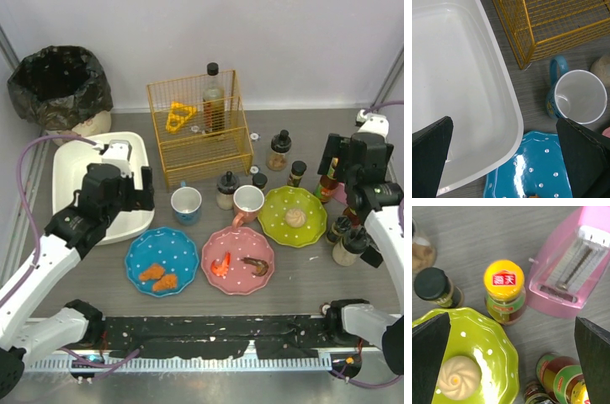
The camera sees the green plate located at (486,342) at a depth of 35.2 cm.
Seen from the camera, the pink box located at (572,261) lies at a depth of 22.4 cm.
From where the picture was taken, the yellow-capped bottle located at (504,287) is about 17.9 cm away.
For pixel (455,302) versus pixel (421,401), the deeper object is pixel (455,302).
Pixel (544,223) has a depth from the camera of 39.2 cm.
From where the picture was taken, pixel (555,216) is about 39.4 cm away.
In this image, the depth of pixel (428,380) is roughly 11.8 cm.
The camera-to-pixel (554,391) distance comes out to 23.4 cm.
